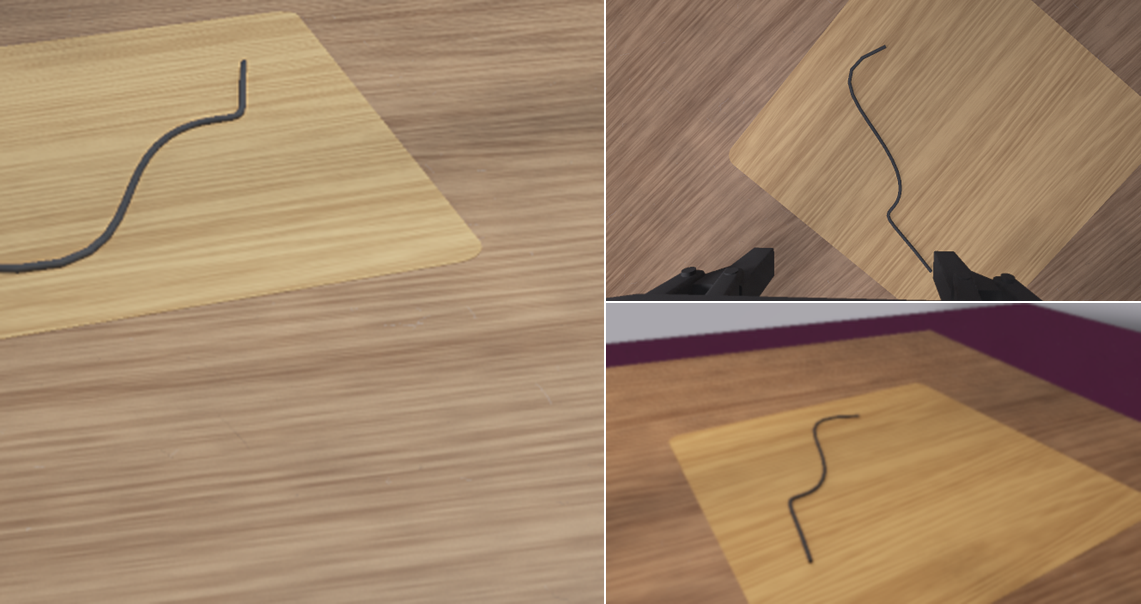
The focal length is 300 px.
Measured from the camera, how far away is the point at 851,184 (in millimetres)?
417

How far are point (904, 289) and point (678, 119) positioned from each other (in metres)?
0.400

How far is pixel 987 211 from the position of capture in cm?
41.6

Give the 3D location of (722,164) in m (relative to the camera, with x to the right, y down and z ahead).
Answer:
(-0.213, 0.019, 0.418)

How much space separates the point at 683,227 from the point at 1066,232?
0.542 metres

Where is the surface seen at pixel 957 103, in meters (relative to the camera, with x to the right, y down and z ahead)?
(0.114, -0.064, 0.405)

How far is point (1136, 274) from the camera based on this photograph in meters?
0.420

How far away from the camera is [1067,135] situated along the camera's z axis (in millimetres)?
406

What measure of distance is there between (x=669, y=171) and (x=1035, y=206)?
20.34 inches

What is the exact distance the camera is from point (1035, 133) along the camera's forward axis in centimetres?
40.7

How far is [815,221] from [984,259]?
246 mm

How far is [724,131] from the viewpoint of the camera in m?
0.414

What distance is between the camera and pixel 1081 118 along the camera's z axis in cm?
40.4

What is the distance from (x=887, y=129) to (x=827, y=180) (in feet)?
0.358

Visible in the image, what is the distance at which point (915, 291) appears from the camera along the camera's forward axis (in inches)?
16.82

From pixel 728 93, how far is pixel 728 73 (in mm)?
26

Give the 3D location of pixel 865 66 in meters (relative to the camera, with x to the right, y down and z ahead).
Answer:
(-0.012, -0.116, 0.404)

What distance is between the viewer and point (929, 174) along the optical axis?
1.357 ft
